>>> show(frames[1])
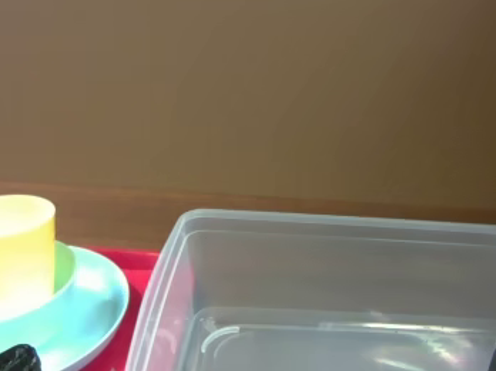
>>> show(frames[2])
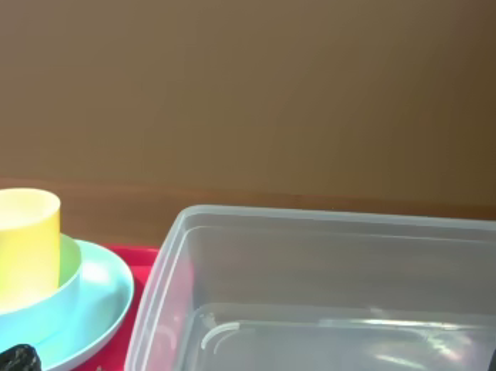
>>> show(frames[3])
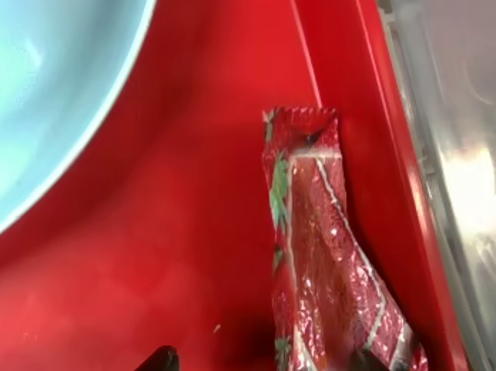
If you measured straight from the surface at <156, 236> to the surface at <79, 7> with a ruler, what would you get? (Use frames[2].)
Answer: 28.4 centimetres
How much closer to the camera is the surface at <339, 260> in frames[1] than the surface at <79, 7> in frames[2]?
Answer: 19.7 centimetres
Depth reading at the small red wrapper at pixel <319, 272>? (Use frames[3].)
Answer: 11.3 centimetres
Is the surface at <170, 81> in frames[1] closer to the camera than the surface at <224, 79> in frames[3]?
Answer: no
